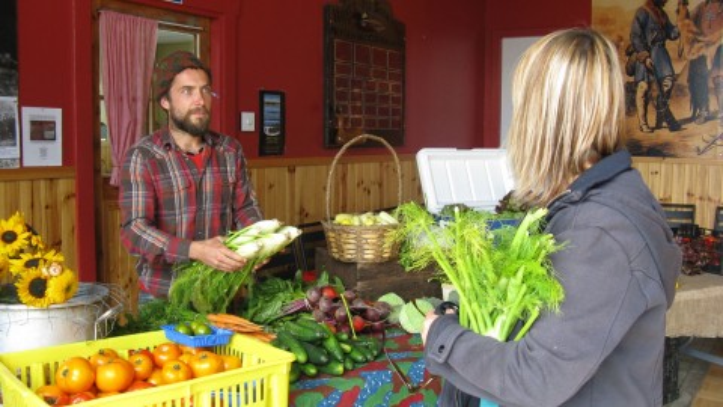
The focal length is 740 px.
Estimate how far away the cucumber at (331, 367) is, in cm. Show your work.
Opposite edges: (318, 366), (344, 372)
Real span ≈ 7.8 cm
Apparent span = √((344 − 318)² + (372 − 366)²) = 27 px
Distance from the camera = focal length × real span / apparent span = 740 × 7.8 / 27 = 213.8 cm
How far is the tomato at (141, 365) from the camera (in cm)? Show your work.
Opposite edges: (136, 351), (148, 378)
Real span ≈ 7.0 cm
Apparent span = √((148 − 136)² + (378 − 351)²) = 30 px
Distance from the camera = focal length × real span / apparent span = 740 × 7.0 / 30 = 172.7 cm
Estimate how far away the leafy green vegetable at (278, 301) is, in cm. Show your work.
Opposite edges: (243, 313), (306, 287)
Real span ≈ 24.3 cm
Apparent span = √((306 − 243)² + (313 − 287)²) = 68 px
Distance from the camera = focal length × real span / apparent span = 740 × 24.3 / 68 = 264.4 cm
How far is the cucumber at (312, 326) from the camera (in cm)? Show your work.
Opposite edges: (301, 317), (326, 337)
Real span ≈ 10.2 cm
Apparent span = √((326 − 301)² + (337 − 317)²) = 32 px
Distance from the camera = focal length × real span / apparent span = 740 × 10.2 / 32 = 235.9 cm
